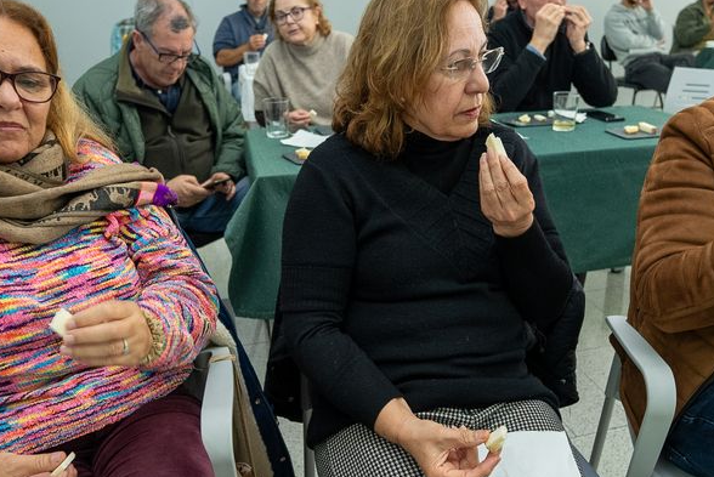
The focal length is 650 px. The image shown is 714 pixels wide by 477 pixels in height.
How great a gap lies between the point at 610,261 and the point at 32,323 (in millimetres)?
2194

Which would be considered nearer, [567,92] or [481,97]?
[481,97]

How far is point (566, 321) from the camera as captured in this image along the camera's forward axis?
4.42 ft

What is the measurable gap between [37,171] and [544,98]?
2.56 metres

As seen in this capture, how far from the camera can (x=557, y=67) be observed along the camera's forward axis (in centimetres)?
308

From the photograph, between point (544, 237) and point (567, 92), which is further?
point (567, 92)

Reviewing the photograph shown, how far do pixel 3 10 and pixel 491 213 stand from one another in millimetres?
967

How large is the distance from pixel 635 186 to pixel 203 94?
5.76ft

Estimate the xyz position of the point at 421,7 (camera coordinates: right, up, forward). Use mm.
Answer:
(128, 443, 1236)

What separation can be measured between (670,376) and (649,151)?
5.14 feet

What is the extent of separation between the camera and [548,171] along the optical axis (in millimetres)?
2390

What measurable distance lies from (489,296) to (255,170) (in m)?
1.21

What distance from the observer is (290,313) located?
49.5 inches

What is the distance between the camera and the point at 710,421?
3.87 feet

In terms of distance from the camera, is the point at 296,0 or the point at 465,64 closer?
the point at 465,64

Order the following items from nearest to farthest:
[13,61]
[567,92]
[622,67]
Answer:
[13,61]
[567,92]
[622,67]

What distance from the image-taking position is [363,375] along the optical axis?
118cm

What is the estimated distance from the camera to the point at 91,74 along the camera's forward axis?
256 centimetres

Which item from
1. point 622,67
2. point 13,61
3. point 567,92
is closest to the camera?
point 13,61

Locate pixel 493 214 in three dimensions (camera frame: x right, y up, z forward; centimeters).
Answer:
(25, 5, 118)

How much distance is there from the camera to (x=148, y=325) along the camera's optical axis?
1127 mm

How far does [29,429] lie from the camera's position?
1133 millimetres

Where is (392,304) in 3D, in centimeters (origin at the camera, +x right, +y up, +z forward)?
(7, -13, 128)
